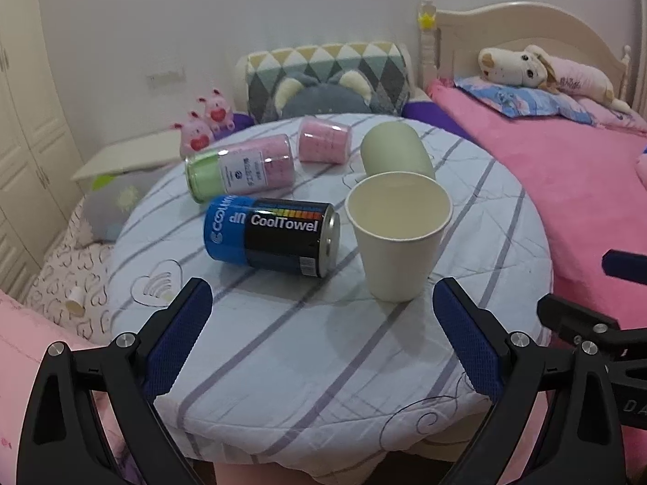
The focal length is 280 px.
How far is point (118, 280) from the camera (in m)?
0.25
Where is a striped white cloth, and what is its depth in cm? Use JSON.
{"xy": [281, 340], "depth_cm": 19.4}
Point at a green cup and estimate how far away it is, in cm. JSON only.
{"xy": [395, 151], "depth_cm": 28.2}
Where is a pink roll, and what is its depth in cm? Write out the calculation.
Location: (324, 139)
Edge pixels: (298, 139), (351, 143)
Size in pixels = √((351 - 298)² + (143 - 139)²) = 53 px
True size ≈ 7.1 cm
Distance = focal length × true size / size in pixels = 280 × 7.1 / 53 = 37.5 cm
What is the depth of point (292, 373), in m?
0.17
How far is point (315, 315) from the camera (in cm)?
21.1
